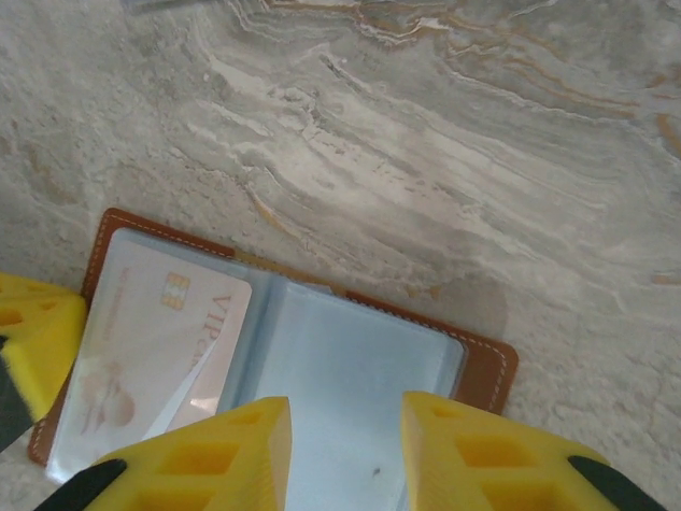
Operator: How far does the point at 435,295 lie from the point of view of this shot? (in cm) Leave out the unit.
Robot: 14.0
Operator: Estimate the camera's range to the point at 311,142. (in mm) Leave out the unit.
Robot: 150
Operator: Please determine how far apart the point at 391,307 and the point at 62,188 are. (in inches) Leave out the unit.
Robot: 5.5
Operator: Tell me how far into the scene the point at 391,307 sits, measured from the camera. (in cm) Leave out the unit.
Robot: 14.2
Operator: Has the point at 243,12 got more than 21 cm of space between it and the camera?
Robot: nope
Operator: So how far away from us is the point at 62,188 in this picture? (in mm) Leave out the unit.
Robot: 170
